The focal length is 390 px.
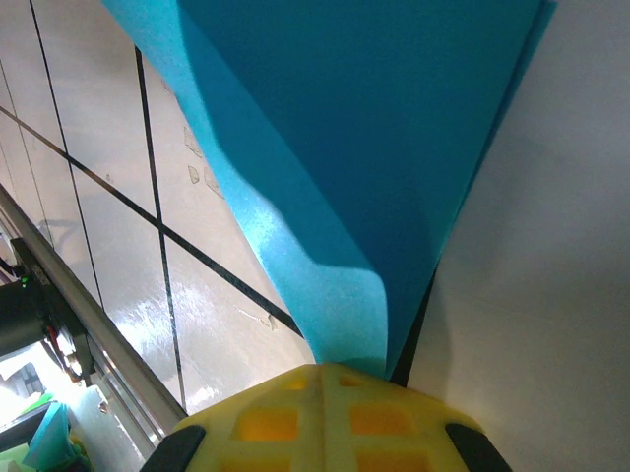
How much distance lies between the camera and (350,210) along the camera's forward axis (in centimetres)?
6.7

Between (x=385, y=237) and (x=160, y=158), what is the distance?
0.09 metres

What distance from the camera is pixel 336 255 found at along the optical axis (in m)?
0.07

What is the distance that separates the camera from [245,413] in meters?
0.07

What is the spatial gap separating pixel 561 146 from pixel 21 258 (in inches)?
18.07

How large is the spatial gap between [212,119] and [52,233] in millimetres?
264

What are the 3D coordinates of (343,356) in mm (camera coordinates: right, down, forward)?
(6, 25, 83)

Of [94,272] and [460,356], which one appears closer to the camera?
[460,356]

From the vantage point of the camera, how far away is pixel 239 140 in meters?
0.08

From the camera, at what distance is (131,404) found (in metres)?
0.27

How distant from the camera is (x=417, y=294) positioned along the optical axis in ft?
0.21

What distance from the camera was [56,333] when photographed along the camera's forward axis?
35.2 cm

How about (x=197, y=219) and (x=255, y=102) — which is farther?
(x=197, y=219)

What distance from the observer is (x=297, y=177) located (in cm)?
7.4

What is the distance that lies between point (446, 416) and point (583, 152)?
0.04 meters

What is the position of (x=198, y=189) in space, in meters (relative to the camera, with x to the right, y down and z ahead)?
(-0.033, -0.014, 0.110)

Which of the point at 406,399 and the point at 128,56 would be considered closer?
the point at 406,399
